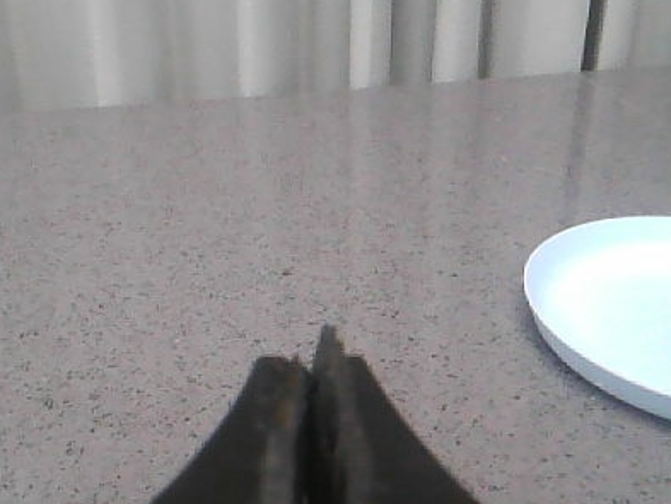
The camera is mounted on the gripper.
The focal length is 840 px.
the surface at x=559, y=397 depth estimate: 0.39 metres
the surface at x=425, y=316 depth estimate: 0.45 metres
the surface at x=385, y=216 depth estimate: 0.56 metres
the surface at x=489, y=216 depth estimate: 0.56 metres
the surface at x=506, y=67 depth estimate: 0.86 metres
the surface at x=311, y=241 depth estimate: 0.53 metres
